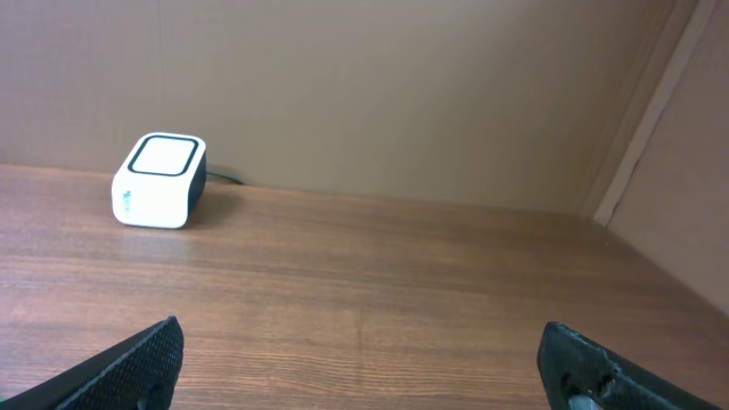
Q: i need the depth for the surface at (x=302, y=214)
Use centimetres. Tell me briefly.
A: The z-distance from the camera to the surface at (x=302, y=214) is 55.7 cm.
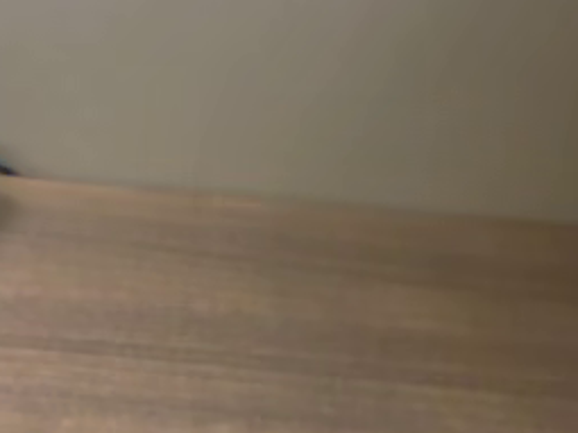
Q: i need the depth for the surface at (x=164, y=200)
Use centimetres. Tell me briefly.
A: The z-distance from the camera to the surface at (x=164, y=200) is 61.9 cm.
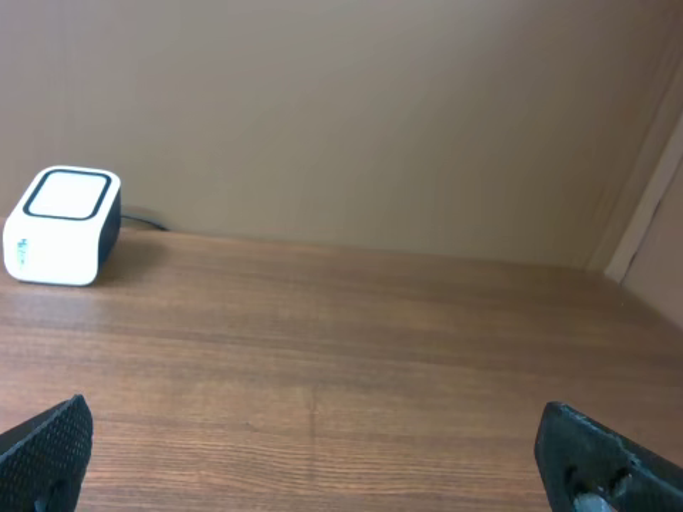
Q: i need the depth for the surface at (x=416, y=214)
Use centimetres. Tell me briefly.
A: The z-distance from the camera to the surface at (x=416, y=214) is 65.6 cm.
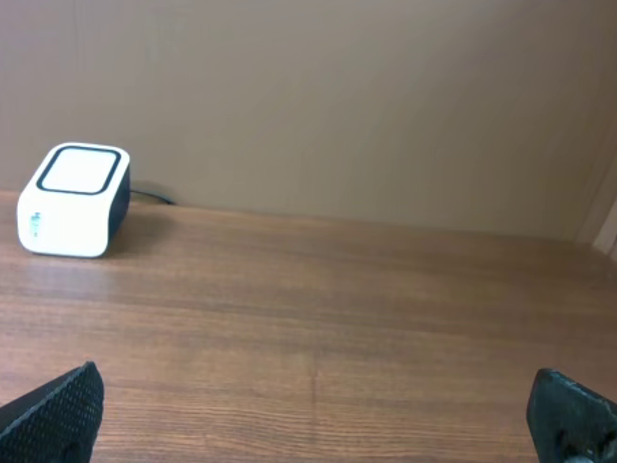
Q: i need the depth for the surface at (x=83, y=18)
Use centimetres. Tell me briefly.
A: The z-distance from the camera to the surface at (x=83, y=18) is 51.6 cm.
